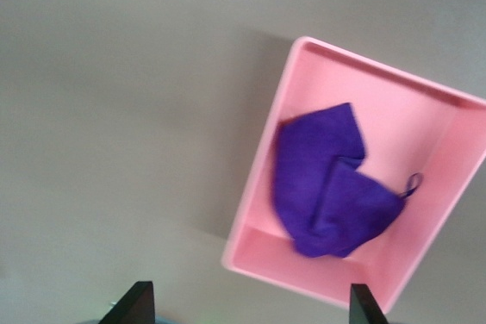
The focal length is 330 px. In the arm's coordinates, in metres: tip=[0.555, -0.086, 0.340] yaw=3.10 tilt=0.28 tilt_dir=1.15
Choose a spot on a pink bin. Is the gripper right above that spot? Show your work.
Pink bin: pixel (258, 221)
Spot straight below the gripper: (292, 125)
Offset right in the image ~ -0.055 m
Offset up in the image ~ -0.164 m
Image right, in the arm's axes = (cos(yaw), sin(yaw)) = (cos(3.10), sin(3.10)) = (-0.999, 0.042)
Image up, in the arm's axes = (-sin(yaw), cos(yaw)) = (-0.042, -0.999)
Move = offset right * image right + offset up * image up = -0.055 * (-0.999, 0.042) + (-0.164) * (-0.042, -0.999) = (0.062, 0.162) m
New position = tip + move = (0.555, -0.086) + (0.062, 0.162) = (0.617, 0.076) m
Length of the move = sqrt(0.062**2 + 0.162**2) = 0.173 m
Lined up (within 0.02 m)? 0.173 >= 0.02, so no
